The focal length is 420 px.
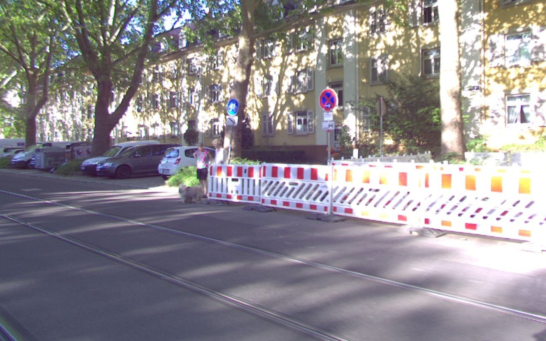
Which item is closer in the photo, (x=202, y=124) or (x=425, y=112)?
(x=425, y=112)

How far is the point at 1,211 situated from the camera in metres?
10.7

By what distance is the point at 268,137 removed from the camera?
108 ft

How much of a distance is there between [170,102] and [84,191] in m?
28.9

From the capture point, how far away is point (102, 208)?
418 inches

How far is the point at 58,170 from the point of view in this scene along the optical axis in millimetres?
25457

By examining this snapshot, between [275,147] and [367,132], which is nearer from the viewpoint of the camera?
[367,132]

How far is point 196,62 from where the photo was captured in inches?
1537

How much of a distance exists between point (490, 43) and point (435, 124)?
5.18 m

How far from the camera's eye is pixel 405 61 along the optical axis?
23.9 meters

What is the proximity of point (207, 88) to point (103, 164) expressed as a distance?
61.1ft

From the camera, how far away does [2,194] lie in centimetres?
1481

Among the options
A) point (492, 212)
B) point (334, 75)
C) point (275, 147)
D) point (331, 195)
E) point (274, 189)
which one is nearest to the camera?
point (492, 212)

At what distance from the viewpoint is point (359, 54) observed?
1030 inches

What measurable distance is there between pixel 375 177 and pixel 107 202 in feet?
25.3

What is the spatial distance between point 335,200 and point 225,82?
27886 mm

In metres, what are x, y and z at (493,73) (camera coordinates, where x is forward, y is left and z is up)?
(19.75, -10.92, 4.65)

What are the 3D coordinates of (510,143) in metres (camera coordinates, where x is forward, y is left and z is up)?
(16.48, -9.74, 1.05)

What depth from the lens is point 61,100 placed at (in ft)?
211

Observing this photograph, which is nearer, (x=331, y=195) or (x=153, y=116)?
(x=331, y=195)

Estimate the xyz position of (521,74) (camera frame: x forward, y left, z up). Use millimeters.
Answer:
(18802, -11803, 4412)

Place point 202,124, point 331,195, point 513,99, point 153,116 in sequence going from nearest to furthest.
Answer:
point 331,195, point 513,99, point 202,124, point 153,116

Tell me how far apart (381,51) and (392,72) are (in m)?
1.46
